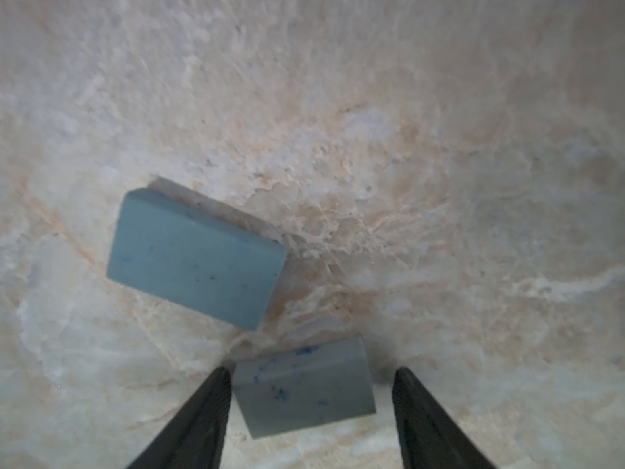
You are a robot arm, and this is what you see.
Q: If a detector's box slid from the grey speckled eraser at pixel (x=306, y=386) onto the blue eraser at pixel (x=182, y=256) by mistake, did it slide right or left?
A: left
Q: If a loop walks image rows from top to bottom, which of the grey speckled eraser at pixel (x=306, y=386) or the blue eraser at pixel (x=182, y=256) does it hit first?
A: the blue eraser
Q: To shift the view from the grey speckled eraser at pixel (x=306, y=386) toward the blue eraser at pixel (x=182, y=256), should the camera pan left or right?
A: left
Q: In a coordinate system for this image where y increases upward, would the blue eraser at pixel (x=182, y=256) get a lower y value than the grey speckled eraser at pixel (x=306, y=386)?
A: no
